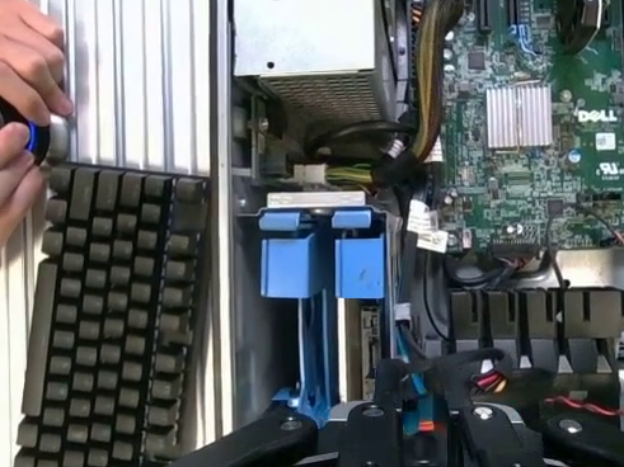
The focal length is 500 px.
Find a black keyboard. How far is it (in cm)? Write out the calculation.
Pixel: (117, 302)
Edge pixels: (29, 338), (188, 358)
Span in the image = √((188 − 29)² + (358 − 338)²) = 160 px
Actual span ≈ 12.1 cm
Depth = focal length × actual span / span in the image = 500 × 12.1 / 160 = 37.8 cm
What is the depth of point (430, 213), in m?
0.298
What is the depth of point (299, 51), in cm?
21.8
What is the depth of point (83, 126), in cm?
40.7
